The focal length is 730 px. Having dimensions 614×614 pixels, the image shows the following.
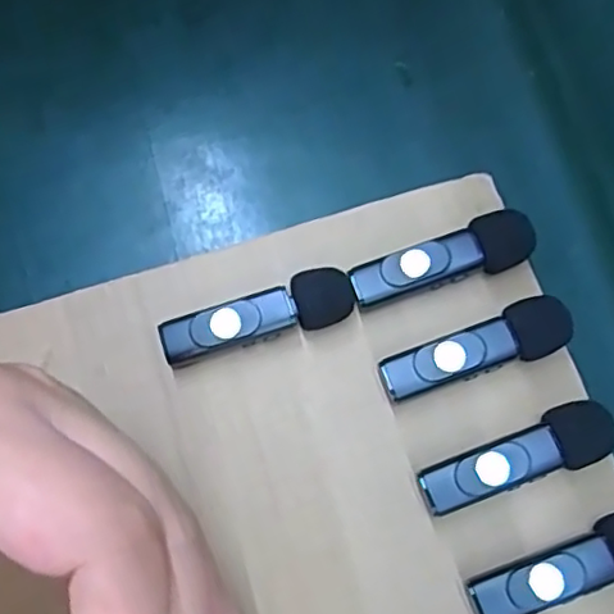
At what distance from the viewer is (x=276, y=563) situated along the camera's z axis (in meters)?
0.235

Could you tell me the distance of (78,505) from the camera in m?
0.129

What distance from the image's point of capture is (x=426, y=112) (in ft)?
0.933

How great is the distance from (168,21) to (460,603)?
0.803ft

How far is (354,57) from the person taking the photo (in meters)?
0.291

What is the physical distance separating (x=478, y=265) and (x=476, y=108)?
7.2 centimetres

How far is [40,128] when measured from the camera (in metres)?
0.285

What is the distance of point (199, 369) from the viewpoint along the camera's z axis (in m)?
0.254

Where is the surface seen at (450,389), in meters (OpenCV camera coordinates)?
(0.049, 0.028, 0.252)

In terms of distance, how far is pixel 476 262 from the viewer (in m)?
0.251

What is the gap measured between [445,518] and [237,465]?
7.0 centimetres

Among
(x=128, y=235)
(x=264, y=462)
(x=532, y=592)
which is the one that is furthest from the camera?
(x=128, y=235)

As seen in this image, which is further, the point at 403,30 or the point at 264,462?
the point at 403,30

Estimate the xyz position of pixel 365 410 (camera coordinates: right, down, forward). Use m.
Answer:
(0.020, 0.035, 0.249)

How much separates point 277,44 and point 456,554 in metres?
0.204

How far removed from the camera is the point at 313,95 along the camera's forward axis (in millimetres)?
289

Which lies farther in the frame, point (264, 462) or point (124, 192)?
point (124, 192)

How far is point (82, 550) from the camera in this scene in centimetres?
12.7

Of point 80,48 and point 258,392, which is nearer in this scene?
point 258,392

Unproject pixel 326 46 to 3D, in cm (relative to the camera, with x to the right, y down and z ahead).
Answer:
(0.8, -10.4, 29.4)

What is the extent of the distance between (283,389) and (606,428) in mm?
105

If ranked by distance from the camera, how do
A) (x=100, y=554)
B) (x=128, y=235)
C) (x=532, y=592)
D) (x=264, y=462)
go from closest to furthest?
(x=100, y=554), (x=532, y=592), (x=264, y=462), (x=128, y=235)

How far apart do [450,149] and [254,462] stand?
13.7cm
